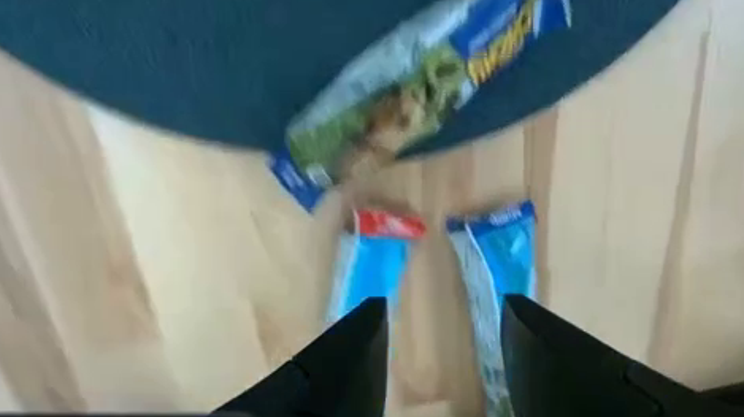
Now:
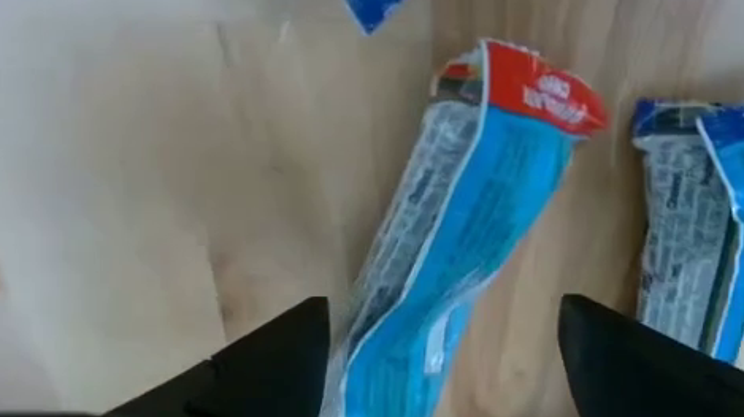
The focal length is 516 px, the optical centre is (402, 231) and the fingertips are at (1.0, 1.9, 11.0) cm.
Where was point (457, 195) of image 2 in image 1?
[351, 273]
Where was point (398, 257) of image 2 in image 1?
[335, 301]
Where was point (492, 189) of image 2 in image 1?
[370, 268]
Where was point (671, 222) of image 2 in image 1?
[469, 273]
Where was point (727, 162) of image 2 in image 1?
[481, 243]
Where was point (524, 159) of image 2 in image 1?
[382, 253]
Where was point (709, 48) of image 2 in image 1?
[474, 191]
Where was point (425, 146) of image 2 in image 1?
[341, 254]
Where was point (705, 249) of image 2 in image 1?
[484, 285]
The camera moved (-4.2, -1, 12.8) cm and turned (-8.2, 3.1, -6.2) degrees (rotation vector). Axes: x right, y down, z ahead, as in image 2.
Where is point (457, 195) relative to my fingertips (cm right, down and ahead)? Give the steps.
Match in image 1: (351, 273)
Lens distortion: small
Without the rotation = (351, 273) rotated by (8.2, -3.1, 6.2) degrees = (322, 192)
Shift in x = 322 − 457 = -135 px
Pixels from centre = 322 − 402 = -80 px
Depth = (focal length × move right − pixels from centre × move ahead) ÷ shift = (516 × (-4.2) − (-80) × 12.8) ÷ (-135) = (-2167.2 − (-1024)) ÷ (-135) = -1143.2 ÷ (-135) = 8.5 cm
Right of the camera = (x − centre x) × depth ÷ focal length = (457 − 402) × 8.5 ÷ 516 = 0.9 cm
Down from the camera = (y − centre y) × depth ÷ focal length = (195 − 231) × 8.5 ÷ 516 = -0.6 cm
From the fingertips = (right, down, depth) − fingertips = (0.9, -0.6, 8.5) − (1.0, 1.9, 11.0) = (-0.1, -2.5, -2.5) cm
Between the fingers? no
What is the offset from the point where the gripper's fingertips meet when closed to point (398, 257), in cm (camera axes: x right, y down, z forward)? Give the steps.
Match in image 1: (335, 301)
Lens distortion: small
Without the rotation = (335, 301) rotated by (8.2, -3.1, 6.2) degrees = (304, 218)
Shift in x = 304 − 398 = -94 px
Pixels from centre = 304 − 402 = -98 px
Depth = (focal length × move right − pixels from centre × move ahead) ÷ shift = (516 × (-4.2) − (-98) × 12.8) ÷ (-94) = (-2167.2 − (-1254.4)) ÷ (-94) = -912.8 ÷ (-94) = 9.7 cm
Right of the camera = (x − centre x) × depth ÷ focal length = (398 − 402) × 9.7 ÷ 516 = -0.1 cm
Down from the camera = (y − centre y) × depth ÷ focal length = (257 − 231) × 9.7 ÷ 516 = 0.5 cm
From the fingertips = (right, down, depth) − fingertips = (-0.1, 0.5, 9.7) − (1.0, 1.9, 11.0) = (-1.1, -1.4, -1.3) cm
Between the fingers? maybe
